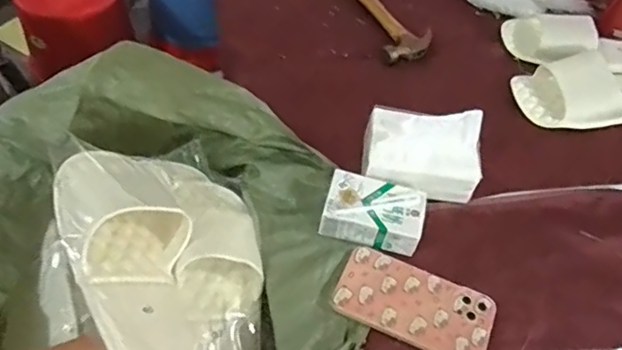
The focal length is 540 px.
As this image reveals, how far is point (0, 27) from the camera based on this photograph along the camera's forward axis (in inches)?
60.79

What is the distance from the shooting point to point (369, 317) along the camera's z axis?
1.770ft

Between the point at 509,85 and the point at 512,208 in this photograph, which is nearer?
the point at 512,208

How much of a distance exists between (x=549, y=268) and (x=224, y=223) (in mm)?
357

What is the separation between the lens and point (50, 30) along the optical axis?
1364 millimetres

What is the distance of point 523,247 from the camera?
59.5cm

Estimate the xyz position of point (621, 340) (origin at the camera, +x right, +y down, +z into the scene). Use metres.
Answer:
(0.320, 0.170, 0.532)

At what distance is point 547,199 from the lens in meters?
0.63

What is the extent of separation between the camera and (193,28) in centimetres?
151.8

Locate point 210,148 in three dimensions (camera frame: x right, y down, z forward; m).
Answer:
(-0.123, -0.033, 0.693)

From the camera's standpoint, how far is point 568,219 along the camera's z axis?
61.7 centimetres

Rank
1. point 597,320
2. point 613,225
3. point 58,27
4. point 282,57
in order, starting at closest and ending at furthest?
point 597,320 → point 613,225 → point 282,57 → point 58,27

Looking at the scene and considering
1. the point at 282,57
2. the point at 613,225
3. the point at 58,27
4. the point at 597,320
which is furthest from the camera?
the point at 58,27

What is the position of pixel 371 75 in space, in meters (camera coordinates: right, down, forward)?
(0.088, -0.141, 0.769)

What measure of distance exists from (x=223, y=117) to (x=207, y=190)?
9.2 centimetres

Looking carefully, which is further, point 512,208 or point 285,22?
point 285,22

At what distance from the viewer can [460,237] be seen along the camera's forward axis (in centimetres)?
59.6

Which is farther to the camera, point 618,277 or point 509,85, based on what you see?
point 509,85

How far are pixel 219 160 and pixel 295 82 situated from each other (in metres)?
0.15

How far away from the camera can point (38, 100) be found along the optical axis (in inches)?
22.76

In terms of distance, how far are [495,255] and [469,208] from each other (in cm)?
6.2

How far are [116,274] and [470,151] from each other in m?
0.38

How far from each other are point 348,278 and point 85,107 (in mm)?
377
